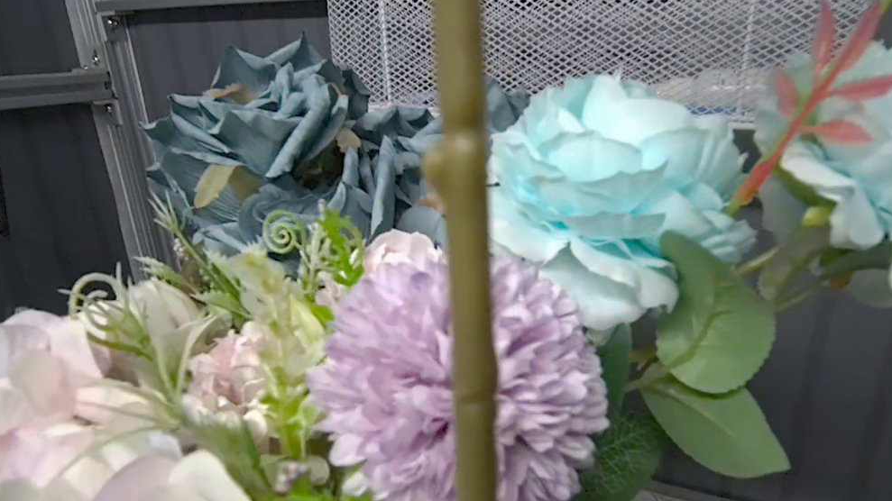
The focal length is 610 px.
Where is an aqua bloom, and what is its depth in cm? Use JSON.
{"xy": [612, 168], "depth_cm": 14.4}
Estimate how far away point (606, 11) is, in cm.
45.0
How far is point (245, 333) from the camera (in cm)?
15.4
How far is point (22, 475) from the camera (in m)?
0.130
